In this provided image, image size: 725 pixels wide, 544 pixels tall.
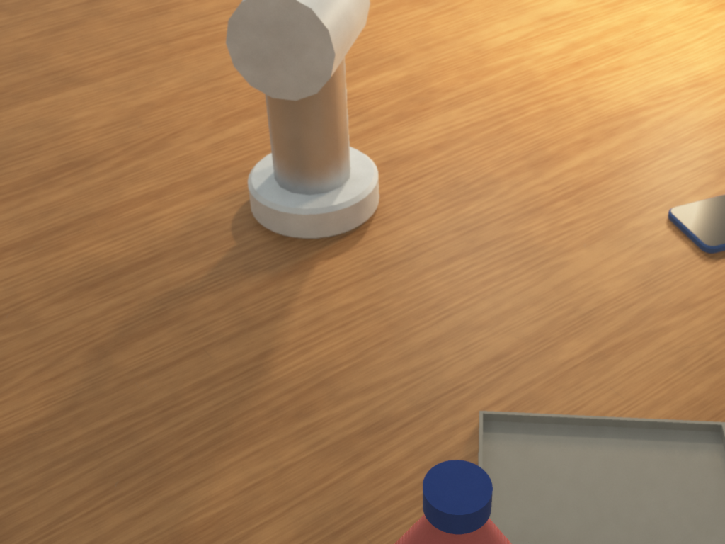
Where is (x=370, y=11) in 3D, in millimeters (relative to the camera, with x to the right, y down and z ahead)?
(11, -352, 1348)

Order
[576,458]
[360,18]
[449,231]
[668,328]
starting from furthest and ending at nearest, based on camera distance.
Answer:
[449,231] → [360,18] → [668,328] → [576,458]

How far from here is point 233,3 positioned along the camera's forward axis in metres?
1.389

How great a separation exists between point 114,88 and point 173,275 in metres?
0.391

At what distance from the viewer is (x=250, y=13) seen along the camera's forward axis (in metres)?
0.823

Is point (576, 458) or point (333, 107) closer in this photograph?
point (576, 458)

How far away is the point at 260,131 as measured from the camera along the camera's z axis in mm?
1108

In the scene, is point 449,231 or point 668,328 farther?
point 449,231

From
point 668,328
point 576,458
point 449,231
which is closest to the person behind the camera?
point 576,458

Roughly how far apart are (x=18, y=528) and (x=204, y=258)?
317 mm

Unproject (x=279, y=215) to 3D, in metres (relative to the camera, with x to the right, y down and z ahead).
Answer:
(-0.078, -0.053, 0.934)

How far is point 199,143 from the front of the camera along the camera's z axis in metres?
1.093

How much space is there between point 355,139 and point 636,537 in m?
0.564

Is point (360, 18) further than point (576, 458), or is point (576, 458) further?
point (360, 18)

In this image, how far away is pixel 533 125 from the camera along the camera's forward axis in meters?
1.095

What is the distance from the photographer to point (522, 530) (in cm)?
67.1

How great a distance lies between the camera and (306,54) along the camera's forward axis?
0.832 m

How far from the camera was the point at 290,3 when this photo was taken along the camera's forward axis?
2.646ft

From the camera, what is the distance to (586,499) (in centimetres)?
68.9

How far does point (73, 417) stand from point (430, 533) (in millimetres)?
421

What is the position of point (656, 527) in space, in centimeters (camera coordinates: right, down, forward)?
(19.7, 17.1, 66.9)

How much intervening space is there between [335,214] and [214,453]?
28.1cm

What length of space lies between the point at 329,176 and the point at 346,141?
0.037m
